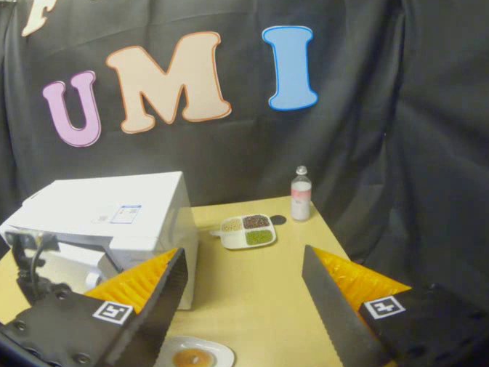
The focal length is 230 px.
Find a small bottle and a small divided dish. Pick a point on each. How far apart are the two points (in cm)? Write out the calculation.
Small bottle: at (301, 187), depth ~ 64.0 cm
Small divided dish: at (245, 231), depth ~ 65.6 cm
Offset across the image ~ 21.7 cm
Depth offset = 65.6 - 64.0 = 1.6 cm
Straight-line distance = sqrt(offset across the image**2 + depth offset**2) = sqrt(21.7**2 + 1.6**2) = 21.8 cm
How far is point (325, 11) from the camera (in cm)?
56.2
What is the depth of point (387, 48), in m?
0.59
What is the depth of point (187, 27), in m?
0.58
